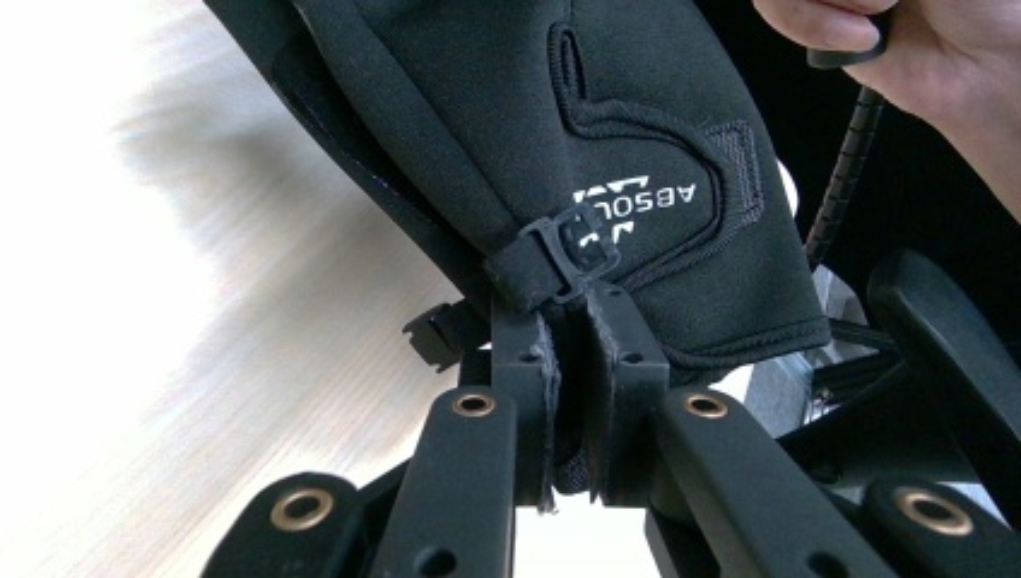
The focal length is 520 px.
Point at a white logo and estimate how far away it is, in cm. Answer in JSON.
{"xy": [622, 203], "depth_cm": 10.6}
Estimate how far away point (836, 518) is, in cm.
5.1
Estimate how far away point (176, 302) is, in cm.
15.0
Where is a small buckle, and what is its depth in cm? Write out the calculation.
Location: (576, 275)
Endpoints: (555, 218), (588, 280)
Apparent size = √((588 − 555)² + (280 − 218)²) = 70 px
Real size ≈ 1.3 cm
Depth = focal length × real size / apparent size = 520 × 1.3 / 70 = 9.7 cm
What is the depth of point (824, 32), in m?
0.168
